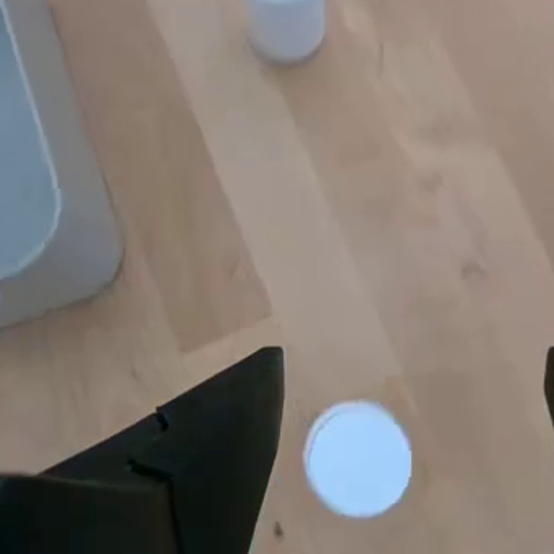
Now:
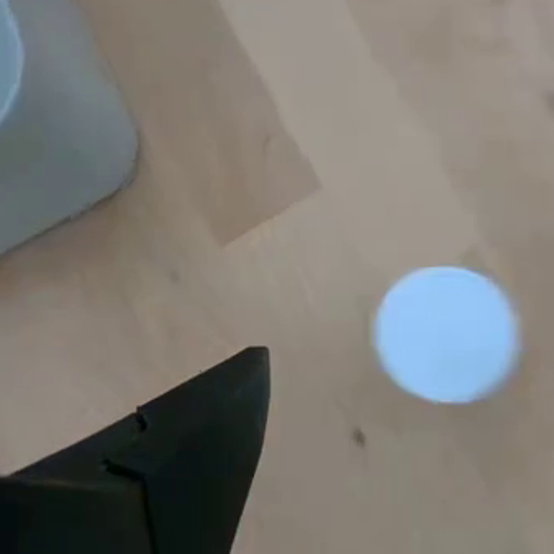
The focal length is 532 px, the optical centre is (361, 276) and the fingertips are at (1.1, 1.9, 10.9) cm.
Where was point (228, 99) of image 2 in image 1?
[205, 231]
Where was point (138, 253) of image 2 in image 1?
[106, 350]
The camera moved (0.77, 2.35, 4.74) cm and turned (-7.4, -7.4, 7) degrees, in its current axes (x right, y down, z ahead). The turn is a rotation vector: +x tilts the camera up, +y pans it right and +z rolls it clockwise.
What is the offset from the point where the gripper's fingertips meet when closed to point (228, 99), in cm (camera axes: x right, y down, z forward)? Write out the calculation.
Same point in image 1: (205, 231)
Lens distortion: small
Corrected for the turn = (205, 231) rotated by (7.4, 7.4, -7) degrees = (267, 178)
Disparity in y = 178 - 99 = 79 px
Pixels from centre = 178 - 276 = -98 px
Depth = (focal length × move down - pixels from centre × move ahead) / disparity = (532 × 2.35 - (-98) × 4.74) / 79 = (1250.2 - (-464.52)) / 79 = 1714.72 / 79 = 21.7 cm
Right of the camera = (x - centre x) × depth / focal length = (228 - 361) × 21.7 / 532 = -5.4 cm
Down from the camera = (y - centre y) × depth / focal length = (99 - 276) × 21.7 / 532 = -7.2 cm
Offset = (right, down, depth) - fingertips = (-5.4, -7.2, 21.7) - (1.1, 1.9, 10.9) = (-6.5, -9.1, 10.8) cm
Is that point where the fingertips would close? no
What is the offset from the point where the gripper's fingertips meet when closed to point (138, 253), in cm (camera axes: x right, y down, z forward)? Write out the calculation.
Same point in image 1: (106, 350)
Lens distortion: small
Corrected for the turn = (106, 350) rotated by (7.4, 7.4, -7) degrees = (194, 303)
Disparity in x = 194 - 138 = 56 px
Pixels from centre = 194 - 361 = -167 px
Depth = (focal length × move right - pixels from centre × move ahead) / disparity = (532 × 0.77 - (-167) × 4.74) / 56 = (409.64 - (-791.58)) / 56 = 1201.22 / 56 = 21.5 cm
Right of the camera = (x - centre x) × depth / focal length = (138 - 361) × 21.5 / 532 = -9.0 cm
Down from the camera = (y - centre y) × depth / focal length = (253 - 276) × 21.5 / 532 = -0.9 cm
Offset = (right, down, depth) - fingertips = (-9.0, -0.9, 21.5) - (1.1, 1.9, 10.9) = (-10.1, -2.8, 10.6) cm
Is that point where the fingertips would close? no
